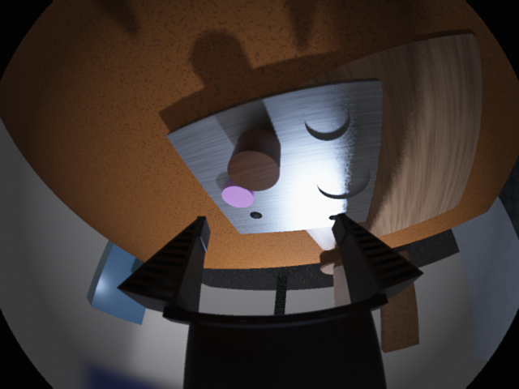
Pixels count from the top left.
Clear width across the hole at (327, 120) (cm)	3.3cm
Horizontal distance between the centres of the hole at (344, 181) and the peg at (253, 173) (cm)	8.2cm
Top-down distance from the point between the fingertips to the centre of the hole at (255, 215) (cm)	7.3cm
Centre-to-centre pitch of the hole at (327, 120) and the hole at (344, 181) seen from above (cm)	6.2cm
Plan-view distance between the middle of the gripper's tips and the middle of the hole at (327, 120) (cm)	6.0cm
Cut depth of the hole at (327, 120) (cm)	0.3cm
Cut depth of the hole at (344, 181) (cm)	0.3cm
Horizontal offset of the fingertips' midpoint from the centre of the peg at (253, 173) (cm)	2.7cm
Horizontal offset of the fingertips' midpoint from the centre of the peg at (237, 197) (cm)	4.8cm
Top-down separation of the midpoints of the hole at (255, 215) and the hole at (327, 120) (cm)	13.1cm
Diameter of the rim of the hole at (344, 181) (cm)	5.2cm
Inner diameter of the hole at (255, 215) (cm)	1.5cm
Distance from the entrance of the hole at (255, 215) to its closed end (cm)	0.7cm
